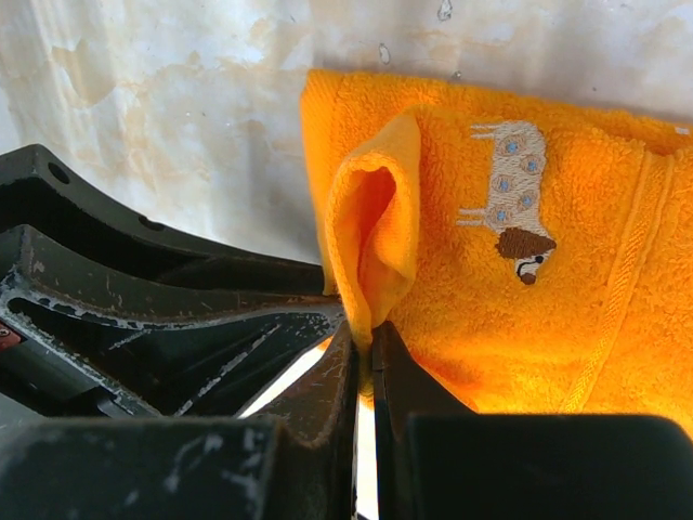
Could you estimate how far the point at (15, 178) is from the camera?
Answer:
13.9cm
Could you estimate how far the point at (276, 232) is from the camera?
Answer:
22.1cm
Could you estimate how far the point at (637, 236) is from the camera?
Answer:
12.6cm
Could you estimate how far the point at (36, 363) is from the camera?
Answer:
12.6cm
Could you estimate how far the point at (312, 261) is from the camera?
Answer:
21.8cm
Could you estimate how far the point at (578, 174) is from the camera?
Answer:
12.7cm
